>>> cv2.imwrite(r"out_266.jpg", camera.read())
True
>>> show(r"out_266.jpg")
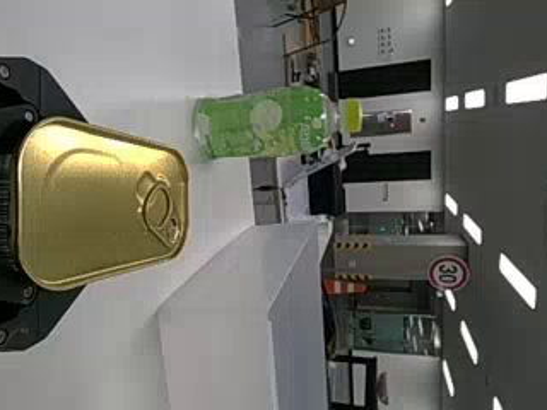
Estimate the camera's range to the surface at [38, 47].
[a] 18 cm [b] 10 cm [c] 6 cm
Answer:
a
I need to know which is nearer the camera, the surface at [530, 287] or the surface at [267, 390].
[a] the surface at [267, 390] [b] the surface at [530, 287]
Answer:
a
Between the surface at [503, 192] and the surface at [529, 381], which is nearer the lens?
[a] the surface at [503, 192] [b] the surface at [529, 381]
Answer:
b
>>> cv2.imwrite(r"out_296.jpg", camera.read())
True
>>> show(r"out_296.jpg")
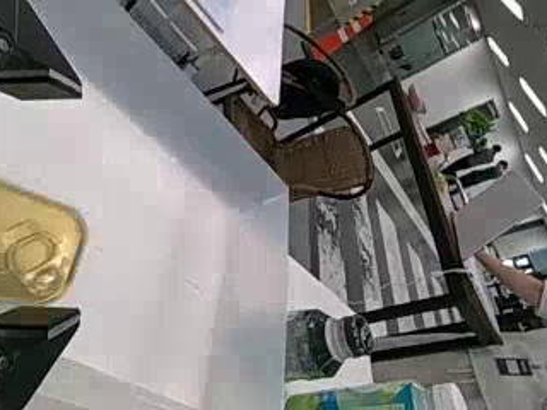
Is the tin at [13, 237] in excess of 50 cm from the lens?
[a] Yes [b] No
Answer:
b
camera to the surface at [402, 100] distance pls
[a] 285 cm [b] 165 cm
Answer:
b
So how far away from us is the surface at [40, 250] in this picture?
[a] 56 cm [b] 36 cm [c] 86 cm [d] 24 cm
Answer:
d
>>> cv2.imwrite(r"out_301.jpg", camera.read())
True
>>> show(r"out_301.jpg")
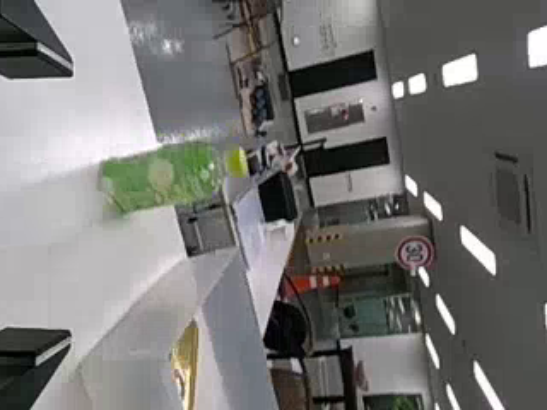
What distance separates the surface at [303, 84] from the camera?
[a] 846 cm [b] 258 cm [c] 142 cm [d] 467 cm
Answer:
a
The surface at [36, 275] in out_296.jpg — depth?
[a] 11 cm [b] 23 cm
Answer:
b
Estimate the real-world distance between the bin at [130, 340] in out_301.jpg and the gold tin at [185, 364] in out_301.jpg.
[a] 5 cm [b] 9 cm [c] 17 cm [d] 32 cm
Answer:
c
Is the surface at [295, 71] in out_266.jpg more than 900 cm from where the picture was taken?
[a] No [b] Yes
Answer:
a
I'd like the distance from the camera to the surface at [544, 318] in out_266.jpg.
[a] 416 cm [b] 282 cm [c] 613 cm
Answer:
a
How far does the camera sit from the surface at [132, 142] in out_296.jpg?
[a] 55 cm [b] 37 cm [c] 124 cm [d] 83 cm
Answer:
b
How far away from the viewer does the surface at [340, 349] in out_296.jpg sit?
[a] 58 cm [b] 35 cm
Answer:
b
